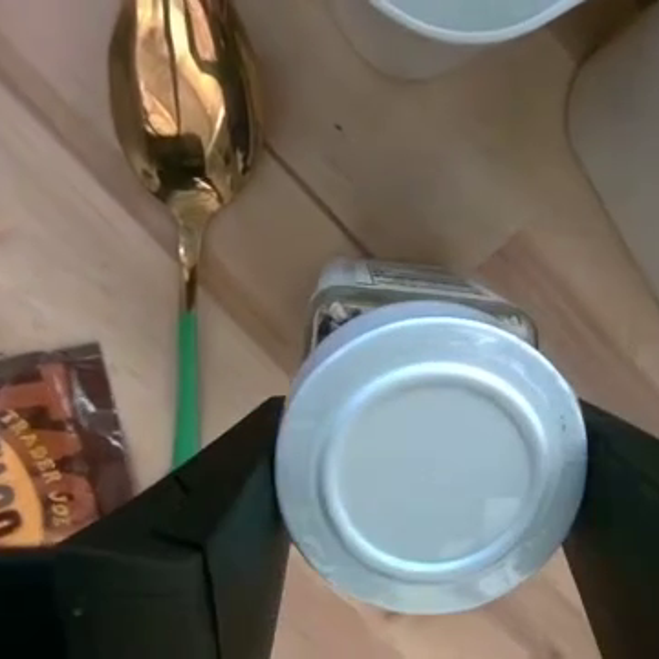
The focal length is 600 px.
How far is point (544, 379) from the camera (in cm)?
8.1
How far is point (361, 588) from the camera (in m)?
0.085
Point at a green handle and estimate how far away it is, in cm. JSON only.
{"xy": [187, 423], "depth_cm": 19.2}
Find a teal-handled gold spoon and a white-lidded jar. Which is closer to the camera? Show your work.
Teal-handled gold spoon: pixel (180, 54), depth ≈ 14.3 cm
White-lidded jar: pixel (432, 454), depth ≈ 8.1 cm
Comparison: 8.1 < 14.3
Closer: white-lidded jar
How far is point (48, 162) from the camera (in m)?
0.175
